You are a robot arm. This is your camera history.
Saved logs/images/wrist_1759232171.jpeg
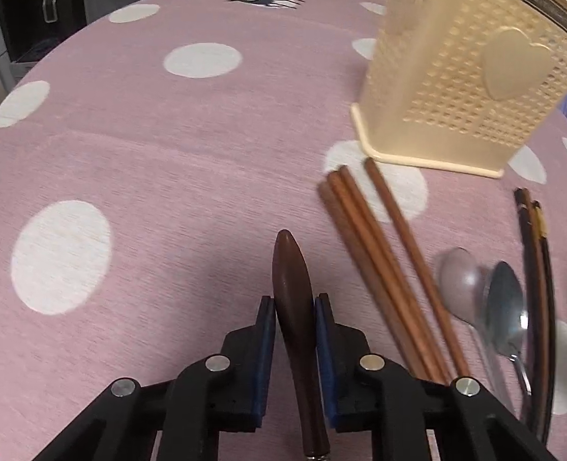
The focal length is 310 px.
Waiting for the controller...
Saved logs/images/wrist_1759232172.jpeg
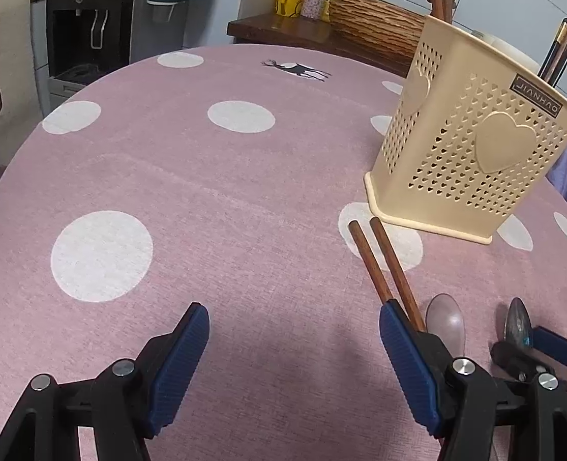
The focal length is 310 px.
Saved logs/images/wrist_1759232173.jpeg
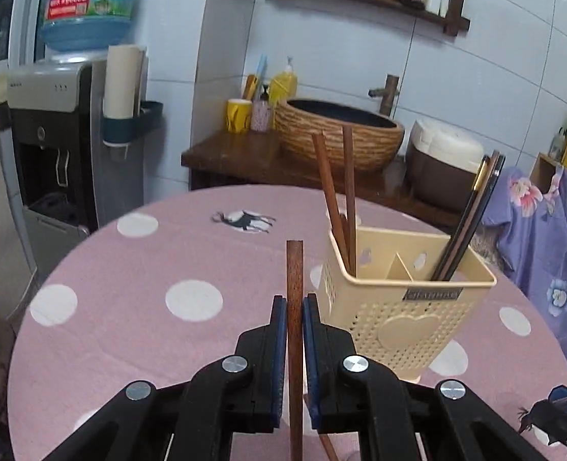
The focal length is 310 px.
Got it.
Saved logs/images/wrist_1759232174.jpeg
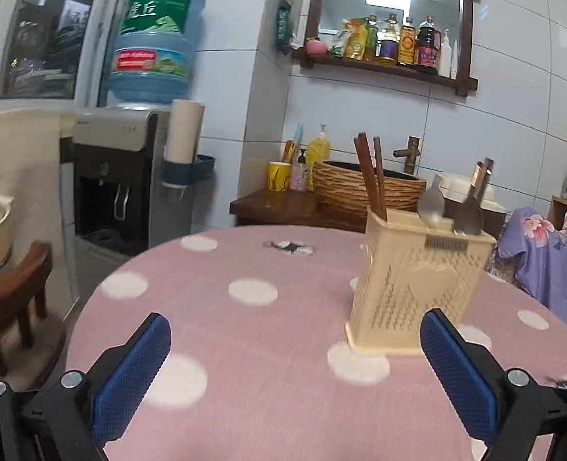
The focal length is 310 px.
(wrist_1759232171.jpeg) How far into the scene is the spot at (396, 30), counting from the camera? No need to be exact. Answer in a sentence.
I'd estimate 14 cm.
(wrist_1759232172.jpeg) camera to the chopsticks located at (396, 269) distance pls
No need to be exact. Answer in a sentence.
Its depth is about 20 cm.
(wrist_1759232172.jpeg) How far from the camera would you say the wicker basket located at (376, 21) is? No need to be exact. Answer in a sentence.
Its depth is about 58 cm.
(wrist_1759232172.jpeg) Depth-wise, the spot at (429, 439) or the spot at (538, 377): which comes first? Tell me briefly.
The spot at (538, 377).
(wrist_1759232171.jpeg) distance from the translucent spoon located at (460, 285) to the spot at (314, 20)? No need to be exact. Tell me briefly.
About 34 cm apart.
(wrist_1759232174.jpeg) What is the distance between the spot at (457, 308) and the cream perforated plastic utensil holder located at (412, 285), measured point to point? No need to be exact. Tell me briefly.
roughly 7 cm
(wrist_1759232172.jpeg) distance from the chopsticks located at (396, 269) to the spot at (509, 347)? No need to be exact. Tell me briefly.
About 10 cm apart.
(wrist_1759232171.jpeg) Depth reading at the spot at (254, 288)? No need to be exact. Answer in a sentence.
The depth is 14 cm.
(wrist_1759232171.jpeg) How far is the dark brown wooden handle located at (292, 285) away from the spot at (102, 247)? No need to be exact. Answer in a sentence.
That's roughly 10 cm.
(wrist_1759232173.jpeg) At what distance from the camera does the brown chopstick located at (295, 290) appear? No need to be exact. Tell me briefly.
Looks like 13 cm.
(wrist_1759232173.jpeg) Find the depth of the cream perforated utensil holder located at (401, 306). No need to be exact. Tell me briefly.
21 cm, roughly.
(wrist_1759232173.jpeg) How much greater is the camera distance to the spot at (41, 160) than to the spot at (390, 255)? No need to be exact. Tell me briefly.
Close to 38 cm.
